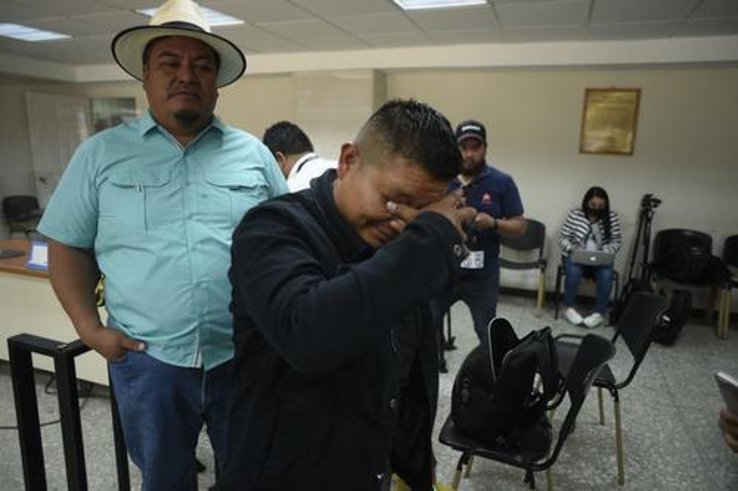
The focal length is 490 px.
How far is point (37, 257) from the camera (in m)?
2.71
